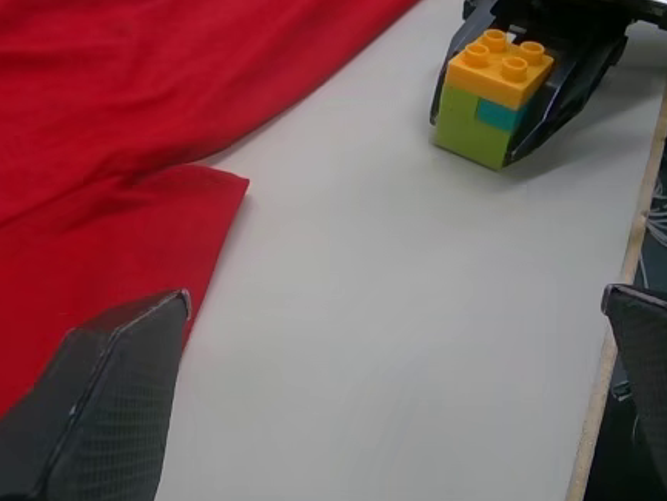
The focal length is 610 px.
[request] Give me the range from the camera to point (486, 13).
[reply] Roughly 26.0 cm.
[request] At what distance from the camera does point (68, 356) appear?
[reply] Roughly 7.0 cm.
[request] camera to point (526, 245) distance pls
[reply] Roughly 22.2 cm.
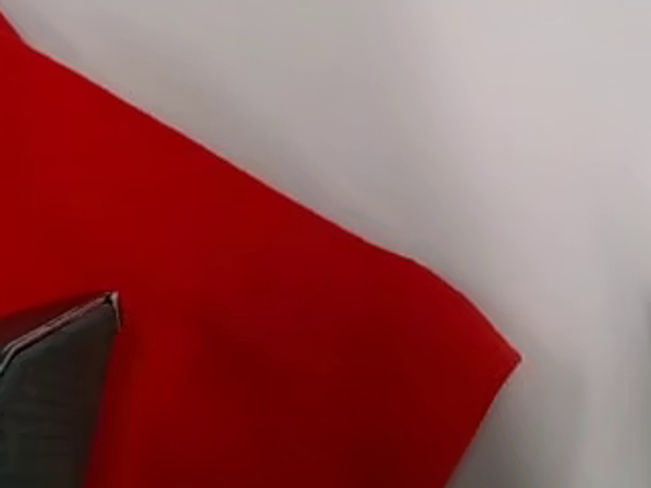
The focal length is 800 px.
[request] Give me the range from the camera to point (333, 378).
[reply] Roughly 10.5 cm.
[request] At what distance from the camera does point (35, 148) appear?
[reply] Roughly 11.9 cm.
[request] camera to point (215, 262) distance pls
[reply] Roughly 11.1 cm.
